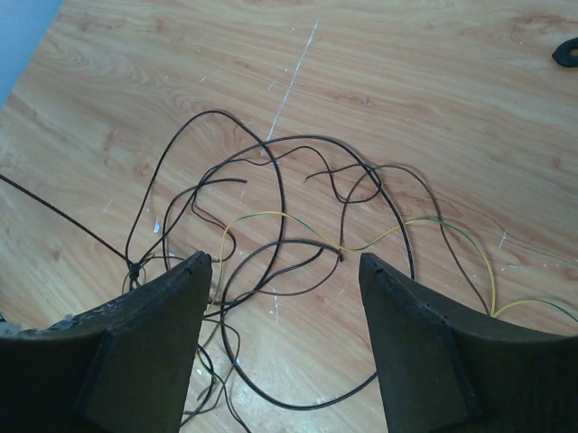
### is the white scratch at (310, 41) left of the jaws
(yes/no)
no

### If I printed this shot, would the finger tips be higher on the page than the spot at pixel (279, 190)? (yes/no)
no

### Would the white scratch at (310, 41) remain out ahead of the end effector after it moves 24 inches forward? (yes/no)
no

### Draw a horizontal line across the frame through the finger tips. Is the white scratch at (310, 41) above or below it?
above

